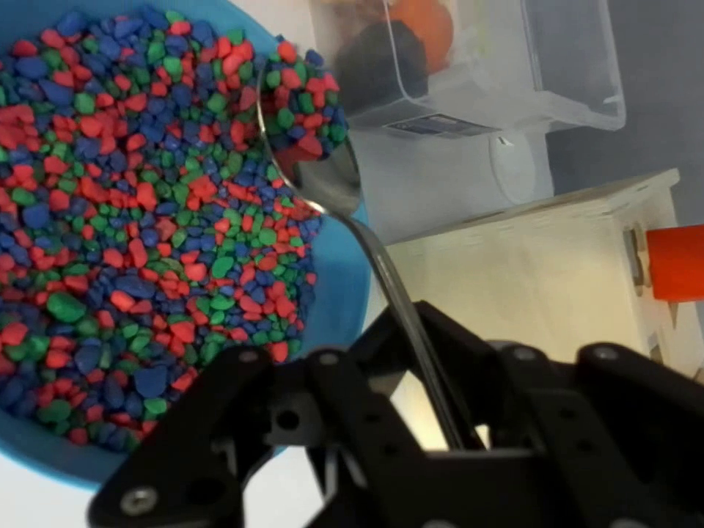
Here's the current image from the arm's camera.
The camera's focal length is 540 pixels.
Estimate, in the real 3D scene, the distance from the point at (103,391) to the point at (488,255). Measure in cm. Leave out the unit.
20.3
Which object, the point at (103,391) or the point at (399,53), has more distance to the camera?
point at (399,53)
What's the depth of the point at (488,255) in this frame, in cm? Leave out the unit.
29.6
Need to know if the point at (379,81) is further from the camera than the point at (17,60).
Yes.
